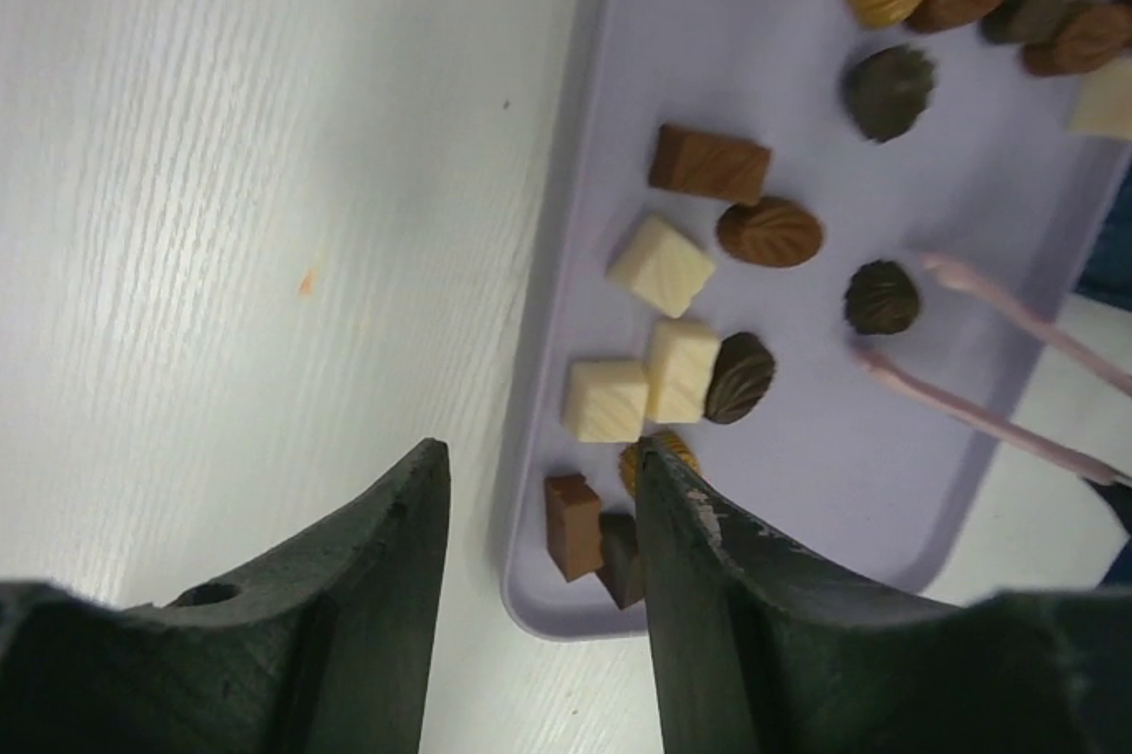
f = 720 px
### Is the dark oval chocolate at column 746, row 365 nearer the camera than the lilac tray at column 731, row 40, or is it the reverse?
lilac tray

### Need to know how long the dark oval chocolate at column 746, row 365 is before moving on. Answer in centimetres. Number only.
3.3

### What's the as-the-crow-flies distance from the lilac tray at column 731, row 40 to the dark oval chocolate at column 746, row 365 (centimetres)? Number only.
10.9

